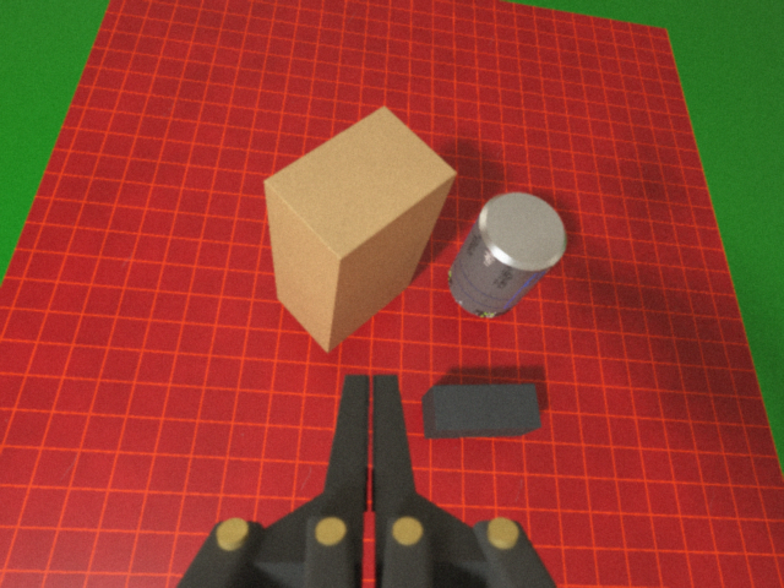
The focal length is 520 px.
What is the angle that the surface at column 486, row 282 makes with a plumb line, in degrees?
0
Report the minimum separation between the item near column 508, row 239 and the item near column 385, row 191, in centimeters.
4
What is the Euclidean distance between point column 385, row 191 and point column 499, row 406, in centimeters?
20
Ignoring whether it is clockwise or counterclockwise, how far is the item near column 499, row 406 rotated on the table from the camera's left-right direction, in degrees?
3
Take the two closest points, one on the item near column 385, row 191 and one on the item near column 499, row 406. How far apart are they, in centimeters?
8
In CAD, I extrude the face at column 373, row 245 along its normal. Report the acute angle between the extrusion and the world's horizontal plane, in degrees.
0
